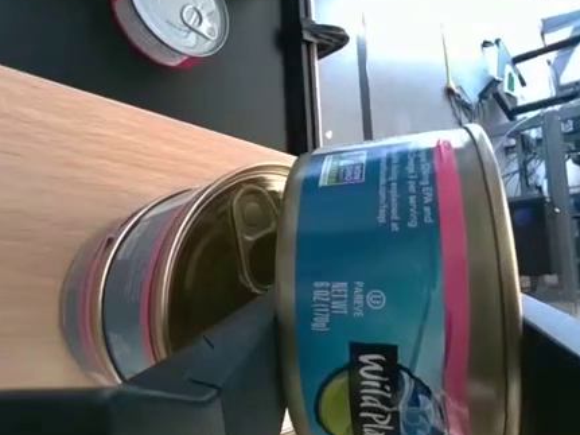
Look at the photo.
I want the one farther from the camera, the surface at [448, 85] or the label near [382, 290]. the surface at [448, 85]
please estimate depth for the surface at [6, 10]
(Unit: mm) approximately 311 mm
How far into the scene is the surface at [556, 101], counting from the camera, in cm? approximately 289.4 cm
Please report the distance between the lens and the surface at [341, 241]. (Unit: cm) approximately 8.4 cm
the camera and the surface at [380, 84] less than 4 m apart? yep
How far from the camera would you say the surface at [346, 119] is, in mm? approximately 1969 mm
